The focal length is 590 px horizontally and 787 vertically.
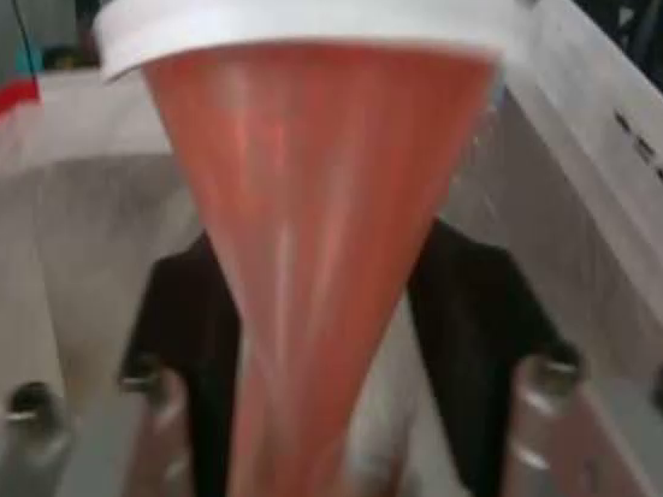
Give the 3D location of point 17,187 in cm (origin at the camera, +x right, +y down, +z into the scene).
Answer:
(-13.0, -1.9, 22.9)

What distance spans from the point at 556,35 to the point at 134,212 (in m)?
0.183

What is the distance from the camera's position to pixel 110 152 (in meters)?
0.240

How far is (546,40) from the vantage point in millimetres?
231

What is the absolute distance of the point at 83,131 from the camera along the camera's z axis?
0.766 ft

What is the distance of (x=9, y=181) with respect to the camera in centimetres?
22.6

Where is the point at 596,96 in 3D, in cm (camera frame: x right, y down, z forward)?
(8.8, -3.9, 20.3)

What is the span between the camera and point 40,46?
1096 millimetres

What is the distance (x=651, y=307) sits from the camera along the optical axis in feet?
0.570

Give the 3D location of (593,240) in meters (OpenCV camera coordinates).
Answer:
(0.085, -0.002, 0.199)

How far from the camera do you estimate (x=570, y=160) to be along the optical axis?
0.694ft

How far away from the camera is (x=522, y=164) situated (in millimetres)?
238

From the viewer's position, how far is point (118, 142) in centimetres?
24.0
